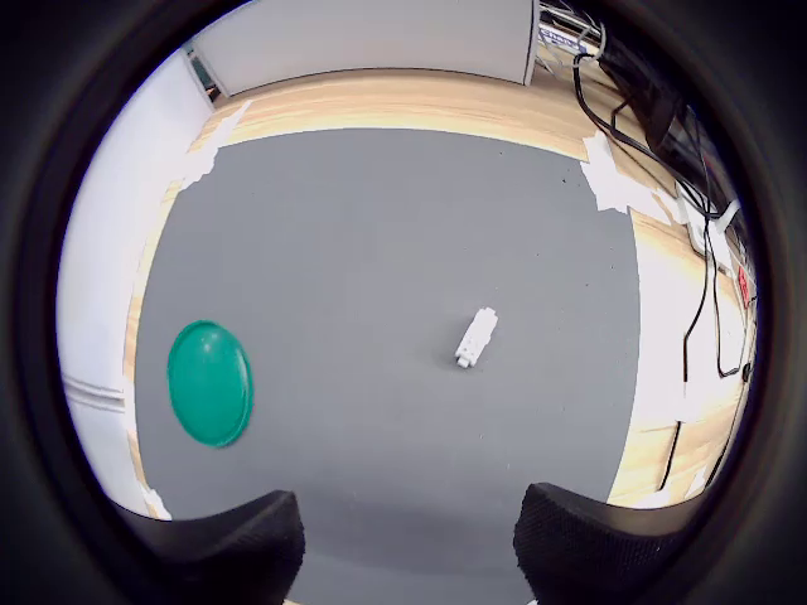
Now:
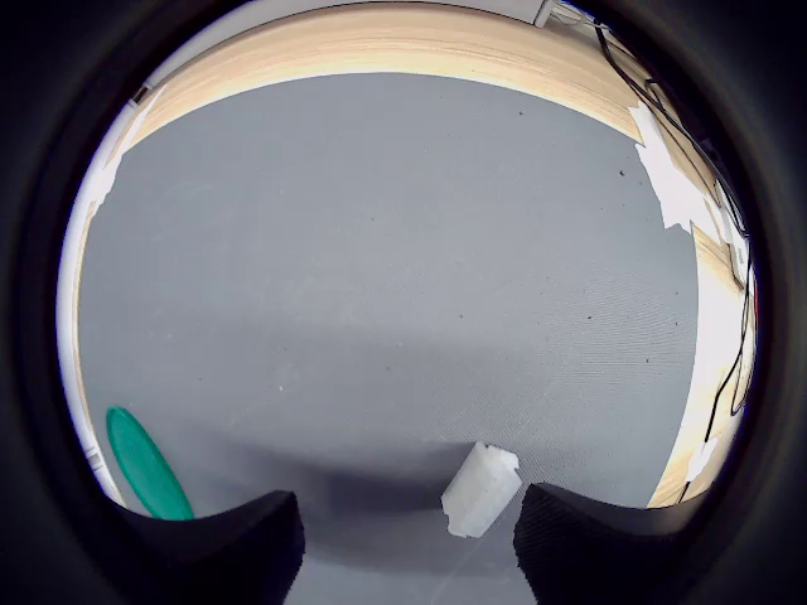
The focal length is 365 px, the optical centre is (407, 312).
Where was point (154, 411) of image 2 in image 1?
[253, 315]
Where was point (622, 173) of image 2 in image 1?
[564, 180]
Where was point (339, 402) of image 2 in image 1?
[399, 291]
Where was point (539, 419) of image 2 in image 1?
[512, 307]
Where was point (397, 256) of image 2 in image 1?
[433, 222]
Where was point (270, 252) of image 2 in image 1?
[366, 218]
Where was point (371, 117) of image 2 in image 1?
[419, 157]
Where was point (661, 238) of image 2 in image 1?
[594, 218]
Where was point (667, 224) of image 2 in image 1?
[601, 209]
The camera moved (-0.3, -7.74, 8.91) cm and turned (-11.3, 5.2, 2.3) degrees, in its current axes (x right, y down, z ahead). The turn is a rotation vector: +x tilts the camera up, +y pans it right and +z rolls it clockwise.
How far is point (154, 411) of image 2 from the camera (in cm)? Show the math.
Match in image 1: (253, 315)
Lens distortion: too large to triangulate
Depth by eye ≈ 10.5 cm
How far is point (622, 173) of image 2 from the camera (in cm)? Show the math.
Match in image 1: (564, 180)
Lens distortion: too large to triangulate
Depth by eye ≈ 10.6 cm
